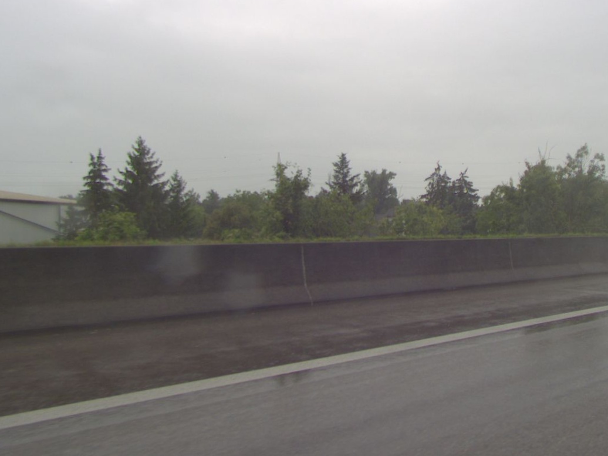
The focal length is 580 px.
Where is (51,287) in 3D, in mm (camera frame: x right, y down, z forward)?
(-3535, 811, 8594)

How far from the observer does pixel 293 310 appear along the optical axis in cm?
1051

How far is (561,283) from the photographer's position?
14456 mm

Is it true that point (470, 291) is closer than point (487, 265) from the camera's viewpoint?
Yes

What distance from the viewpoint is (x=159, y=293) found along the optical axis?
9478mm

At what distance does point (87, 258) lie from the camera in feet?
29.4

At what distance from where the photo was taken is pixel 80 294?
28.9 feet

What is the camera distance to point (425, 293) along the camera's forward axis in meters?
12.6

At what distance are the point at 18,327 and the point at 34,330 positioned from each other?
20cm

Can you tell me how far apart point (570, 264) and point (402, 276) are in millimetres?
6800

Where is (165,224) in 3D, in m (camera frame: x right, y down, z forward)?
(-10.71, -0.29, 46.52)

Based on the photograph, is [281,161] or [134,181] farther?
[134,181]

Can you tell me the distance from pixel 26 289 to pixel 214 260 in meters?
2.86

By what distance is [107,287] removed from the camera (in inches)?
357

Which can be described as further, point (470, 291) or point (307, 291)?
point (470, 291)

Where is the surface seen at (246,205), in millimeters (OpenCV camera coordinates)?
(-1931, -746, 20324)

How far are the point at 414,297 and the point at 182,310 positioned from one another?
4.96 metres

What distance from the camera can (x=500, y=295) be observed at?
40.1 ft

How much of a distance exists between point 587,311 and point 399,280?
155 inches

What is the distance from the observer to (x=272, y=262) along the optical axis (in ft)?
35.2

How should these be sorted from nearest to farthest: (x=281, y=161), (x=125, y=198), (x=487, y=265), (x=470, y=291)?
(x=470, y=291) → (x=487, y=265) → (x=281, y=161) → (x=125, y=198)

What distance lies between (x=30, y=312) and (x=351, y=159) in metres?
43.1

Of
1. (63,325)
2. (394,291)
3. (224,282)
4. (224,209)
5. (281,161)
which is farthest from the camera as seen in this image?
(224,209)
